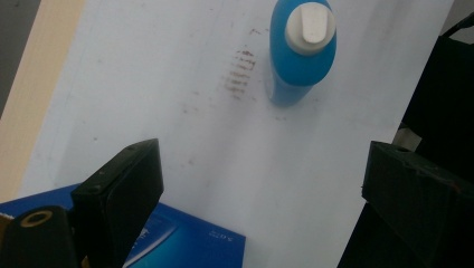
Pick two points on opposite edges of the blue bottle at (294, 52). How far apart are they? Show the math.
Real size ≈ 4.8 cm
Edges: (271, 52), (334, 54)
Size in the image = √((334 - 271)² + (54 - 52)²) = 63 px
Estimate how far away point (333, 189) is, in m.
0.349
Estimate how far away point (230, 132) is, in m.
0.358
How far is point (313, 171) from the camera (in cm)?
35.0
